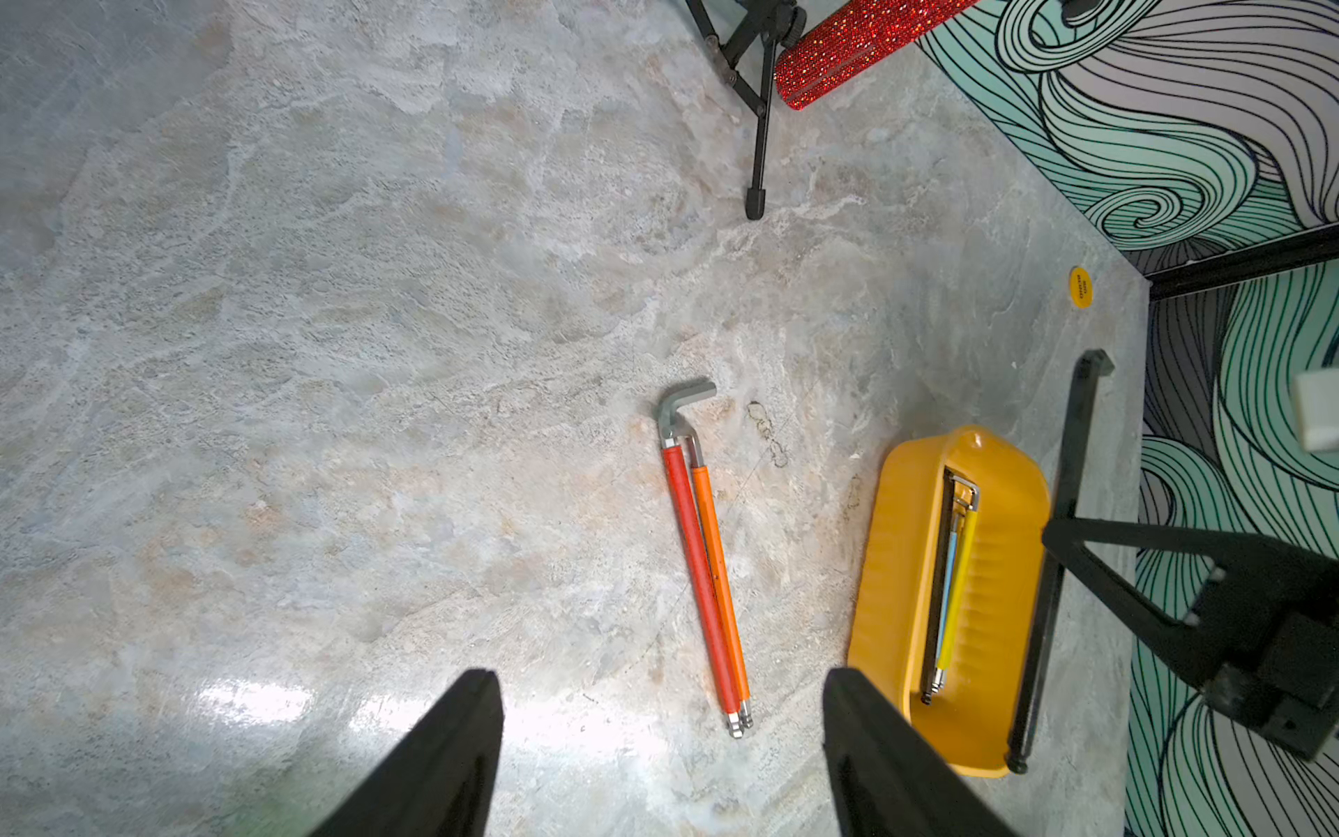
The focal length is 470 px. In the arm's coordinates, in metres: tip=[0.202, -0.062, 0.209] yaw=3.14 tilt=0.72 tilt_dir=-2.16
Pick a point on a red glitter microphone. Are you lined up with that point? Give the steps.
Red glitter microphone: at (867, 30)
Where the gripper would land if lowered vertically: (511, 552)
Gap right in the image ≈ 0.188 m
Gap up in the image ≈ 0.299 m
Image right, in the arm's axes = (cos(yaw), sin(yaw)) = (cos(3.14), sin(3.14)) = (-1.000, 0.002)
Image up, in the arm's axes = (-sin(yaw), cos(yaw)) = (-0.002, -1.000)
Move = gap right × image right + gap up × image up = 0.188 × (-1.000, 0.002) + 0.299 × (-0.002, -1.000) = (-0.189, -0.299) m
Target = tip + move = (0.202, -0.062) + (-0.189, -0.299) = (0.013, -0.361) m
Distance to move = √((-0.189)² + (-0.299)²) = 0.354 m
Lined up (within 0.02 m)? 0.354 ≥ 0.02, so no
